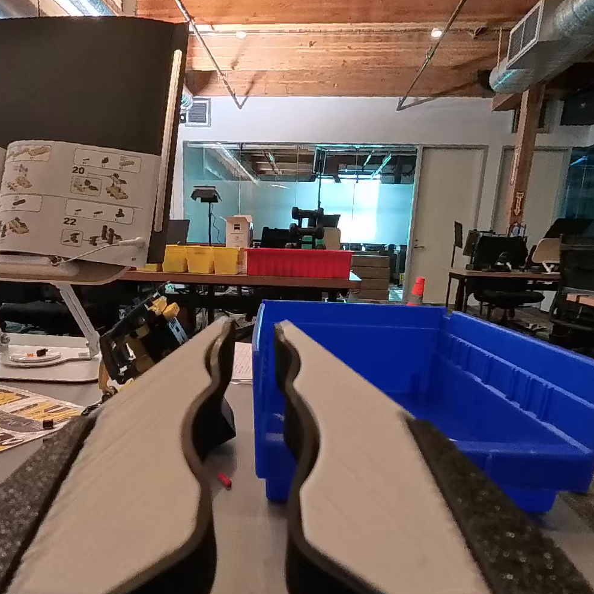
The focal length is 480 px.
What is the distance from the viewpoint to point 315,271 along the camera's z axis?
6.270 ft

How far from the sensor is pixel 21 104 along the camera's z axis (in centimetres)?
56.1

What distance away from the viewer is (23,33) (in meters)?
0.588

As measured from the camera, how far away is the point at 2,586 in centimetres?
5.6

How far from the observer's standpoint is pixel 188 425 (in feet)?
0.293

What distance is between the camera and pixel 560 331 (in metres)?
4.365

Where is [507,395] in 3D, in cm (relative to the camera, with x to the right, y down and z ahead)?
(16.7, 8.5, 39.0)

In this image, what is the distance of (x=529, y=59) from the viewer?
16.955 feet

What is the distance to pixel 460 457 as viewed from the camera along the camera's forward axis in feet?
0.279

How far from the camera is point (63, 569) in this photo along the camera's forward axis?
59mm
